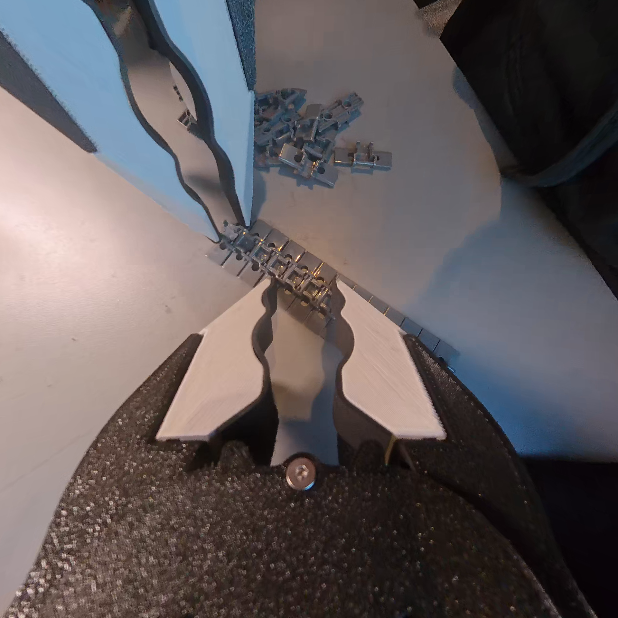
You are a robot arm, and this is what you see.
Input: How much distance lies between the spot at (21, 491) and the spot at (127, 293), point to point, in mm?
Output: 113 mm.
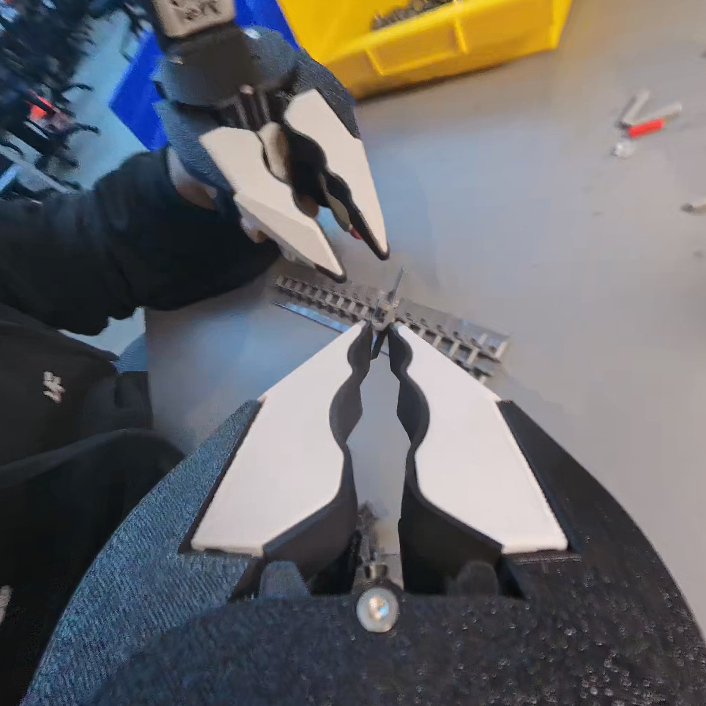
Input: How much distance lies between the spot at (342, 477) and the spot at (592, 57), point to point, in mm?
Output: 326 mm.
